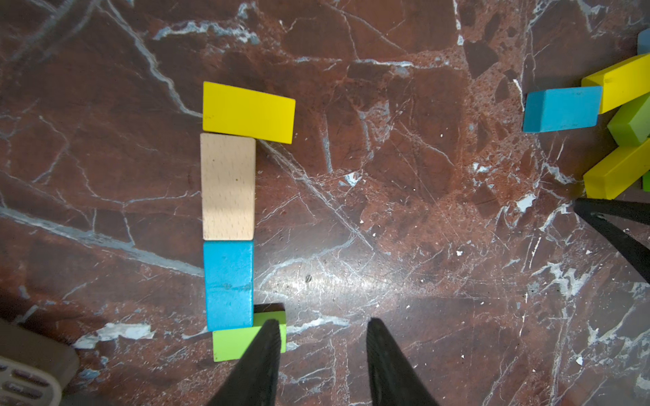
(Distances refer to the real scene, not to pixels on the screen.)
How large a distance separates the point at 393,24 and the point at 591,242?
30.2 cm

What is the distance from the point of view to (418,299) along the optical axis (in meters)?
0.21

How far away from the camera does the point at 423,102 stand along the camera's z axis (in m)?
0.17

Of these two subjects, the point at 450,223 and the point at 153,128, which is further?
the point at 450,223

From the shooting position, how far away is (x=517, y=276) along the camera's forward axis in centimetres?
23.1

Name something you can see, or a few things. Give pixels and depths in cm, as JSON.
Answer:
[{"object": "teal rectangular block", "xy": [561, 109], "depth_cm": 18.0}]

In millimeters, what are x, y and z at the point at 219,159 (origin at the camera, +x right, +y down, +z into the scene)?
(-60, -23, 131)

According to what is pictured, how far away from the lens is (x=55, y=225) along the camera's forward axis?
0.13 metres

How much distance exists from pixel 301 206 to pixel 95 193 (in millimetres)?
121

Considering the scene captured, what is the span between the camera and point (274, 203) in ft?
0.52

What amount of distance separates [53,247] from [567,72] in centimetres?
39.0

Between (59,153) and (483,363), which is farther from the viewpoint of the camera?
(483,363)

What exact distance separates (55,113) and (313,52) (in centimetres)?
14.6

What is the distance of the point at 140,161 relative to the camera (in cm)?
13.5

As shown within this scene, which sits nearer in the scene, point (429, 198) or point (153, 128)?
point (153, 128)

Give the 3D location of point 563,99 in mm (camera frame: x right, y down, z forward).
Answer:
(188, -75, 178)

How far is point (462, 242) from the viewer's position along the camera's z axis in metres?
0.20

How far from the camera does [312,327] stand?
0.614 feet
